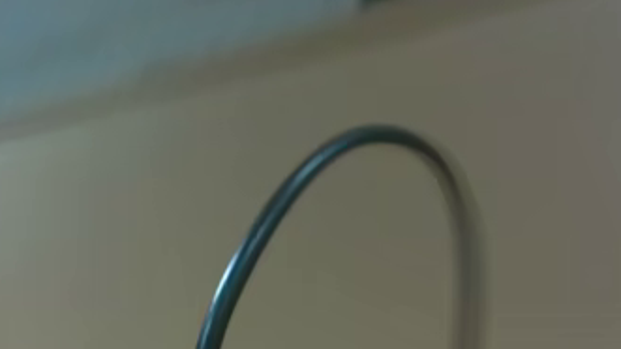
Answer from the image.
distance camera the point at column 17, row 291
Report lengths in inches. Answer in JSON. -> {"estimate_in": 21.1}
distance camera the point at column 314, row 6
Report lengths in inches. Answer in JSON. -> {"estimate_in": 21.1}
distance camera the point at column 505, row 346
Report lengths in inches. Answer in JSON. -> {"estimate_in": 18.1}
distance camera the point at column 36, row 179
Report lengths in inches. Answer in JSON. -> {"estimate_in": 21.0}
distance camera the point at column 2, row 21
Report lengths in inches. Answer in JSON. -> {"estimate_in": 22.2}
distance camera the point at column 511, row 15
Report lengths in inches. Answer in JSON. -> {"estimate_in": 18.6}
